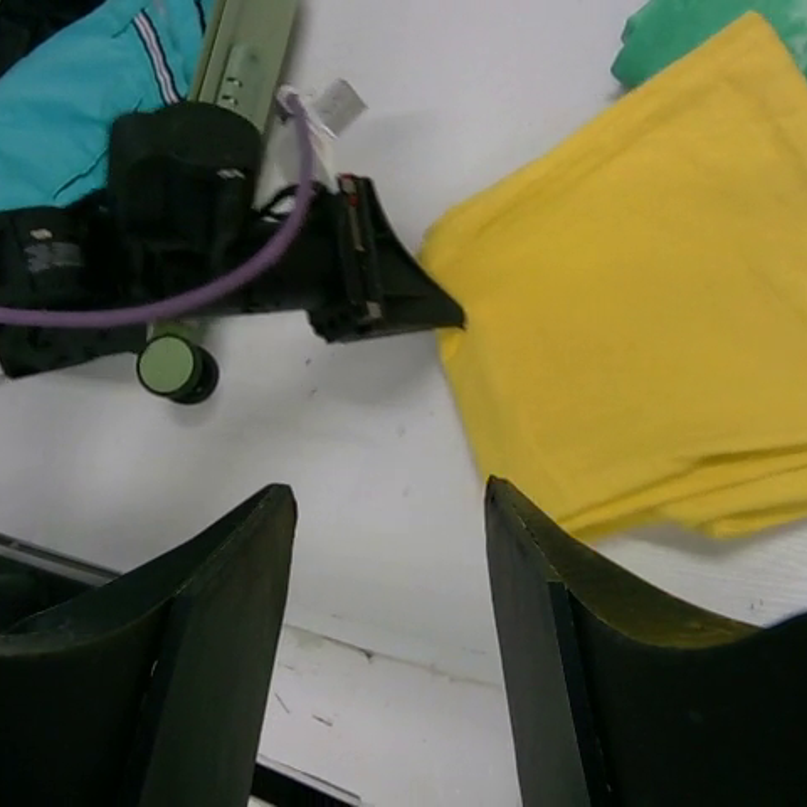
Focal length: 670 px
<question>What's the sideways correction so the jaws line up with the yellow cloth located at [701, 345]? (Unit: m)</question>
<answer>right 0.174</answer>
<question>How far in front of the tool tip does the yellow cloth sit along the gripper's axis, ignoring sideways offset? (Unit: m)</question>
<answer>0.192</answer>
